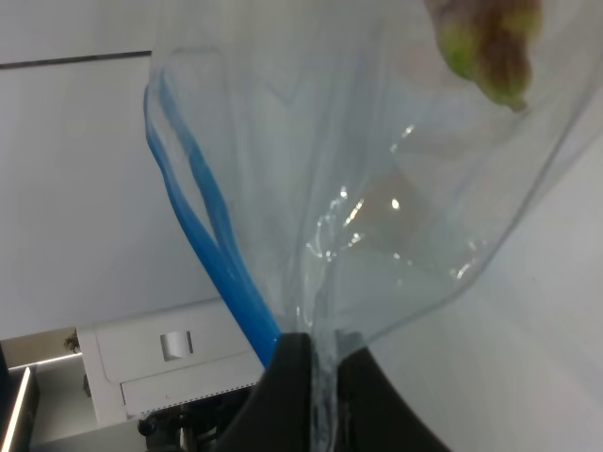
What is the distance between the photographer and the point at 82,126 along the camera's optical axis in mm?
652

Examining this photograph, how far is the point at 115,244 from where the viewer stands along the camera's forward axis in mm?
744

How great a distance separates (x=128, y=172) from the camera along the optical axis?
27.30 inches

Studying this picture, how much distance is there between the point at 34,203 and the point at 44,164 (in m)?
0.053

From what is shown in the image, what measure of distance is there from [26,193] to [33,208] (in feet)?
0.069

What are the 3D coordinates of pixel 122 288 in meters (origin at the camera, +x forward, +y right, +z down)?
(0.789, -0.247, 0.085)

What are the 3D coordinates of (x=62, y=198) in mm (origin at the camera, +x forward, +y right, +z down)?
(689, -287, -34)

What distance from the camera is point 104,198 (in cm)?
70.3

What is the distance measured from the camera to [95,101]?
64.1 cm

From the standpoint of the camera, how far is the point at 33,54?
22.99 inches

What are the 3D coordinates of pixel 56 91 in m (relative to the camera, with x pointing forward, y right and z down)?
(0.627, -0.268, -0.146)

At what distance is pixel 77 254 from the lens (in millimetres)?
737

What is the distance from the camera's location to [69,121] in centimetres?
64.5

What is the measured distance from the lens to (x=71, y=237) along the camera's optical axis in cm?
72.1
